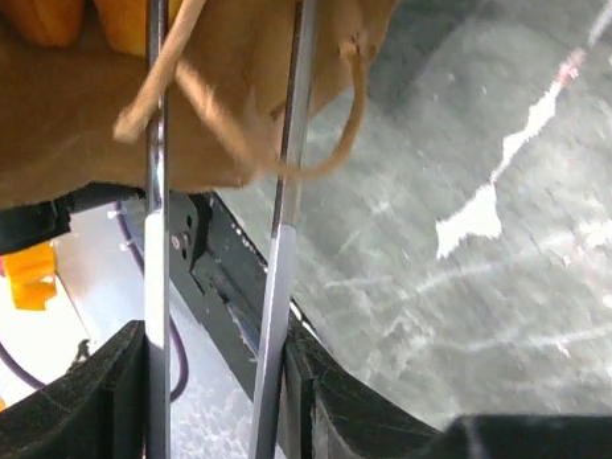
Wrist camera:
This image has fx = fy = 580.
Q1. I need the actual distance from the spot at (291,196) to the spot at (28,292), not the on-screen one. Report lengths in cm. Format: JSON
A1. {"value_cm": 90.6}

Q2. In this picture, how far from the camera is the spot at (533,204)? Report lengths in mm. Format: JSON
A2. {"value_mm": 187}

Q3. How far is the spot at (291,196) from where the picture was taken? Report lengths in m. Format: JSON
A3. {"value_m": 0.127}

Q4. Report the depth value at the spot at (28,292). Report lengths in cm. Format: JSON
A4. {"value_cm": 90.2}

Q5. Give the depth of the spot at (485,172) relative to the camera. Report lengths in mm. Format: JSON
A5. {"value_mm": 197}

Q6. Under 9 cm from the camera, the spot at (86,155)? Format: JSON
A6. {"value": false}

